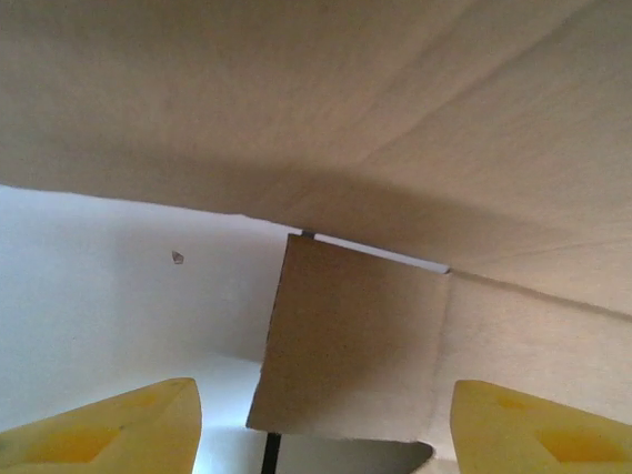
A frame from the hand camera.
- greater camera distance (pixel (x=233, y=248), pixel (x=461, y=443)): pixel (x=233, y=248)
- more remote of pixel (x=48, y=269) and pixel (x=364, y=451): pixel (x=364, y=451)
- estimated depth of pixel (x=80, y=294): 103 mm
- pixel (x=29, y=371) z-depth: 99 mm
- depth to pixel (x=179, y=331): 109 mm
